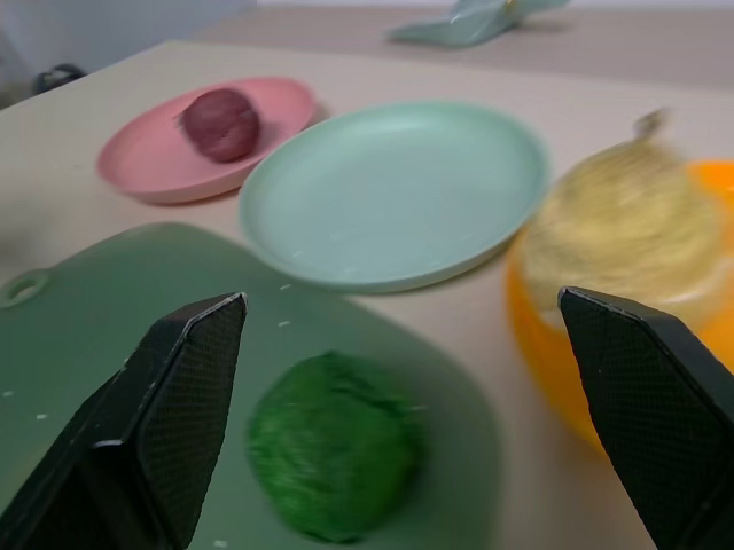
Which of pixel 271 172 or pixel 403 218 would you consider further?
pixel 271 172

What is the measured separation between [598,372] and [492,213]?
0.591 ft

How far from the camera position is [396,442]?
142 mm

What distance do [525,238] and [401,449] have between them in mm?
90

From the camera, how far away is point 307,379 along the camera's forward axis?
0.503ft

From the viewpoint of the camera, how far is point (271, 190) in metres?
0.323

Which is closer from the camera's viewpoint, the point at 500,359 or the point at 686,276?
the point at 686,276

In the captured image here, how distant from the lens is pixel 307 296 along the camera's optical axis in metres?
0.246

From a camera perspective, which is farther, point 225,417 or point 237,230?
point 237,230

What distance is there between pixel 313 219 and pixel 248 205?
0.153ft

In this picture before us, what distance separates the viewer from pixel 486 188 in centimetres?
27.3

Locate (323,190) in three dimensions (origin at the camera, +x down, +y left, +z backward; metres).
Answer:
(-0.059, 0.026, -0.317)

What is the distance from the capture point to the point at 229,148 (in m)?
0.360

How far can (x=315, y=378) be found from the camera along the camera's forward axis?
15.3 cm

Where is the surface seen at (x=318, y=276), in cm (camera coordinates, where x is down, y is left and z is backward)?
(0.1, 2.3, -24.0)

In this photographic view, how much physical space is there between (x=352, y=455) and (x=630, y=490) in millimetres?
79

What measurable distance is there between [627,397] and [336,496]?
9.2 cm

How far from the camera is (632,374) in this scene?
7.5 centimetres

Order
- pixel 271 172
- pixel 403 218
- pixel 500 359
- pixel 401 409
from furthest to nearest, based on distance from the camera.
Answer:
1. pixel 271 172
2. pixel 403 218
3. pixel 500 359
4. pixel 401 409

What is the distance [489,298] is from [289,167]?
0.625 feet

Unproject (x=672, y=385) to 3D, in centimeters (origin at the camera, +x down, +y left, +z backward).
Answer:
(1.6, -4.5, -6.5)

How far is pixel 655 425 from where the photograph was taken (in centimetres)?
6.9

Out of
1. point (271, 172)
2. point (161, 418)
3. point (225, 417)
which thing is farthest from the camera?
point (271, 172)
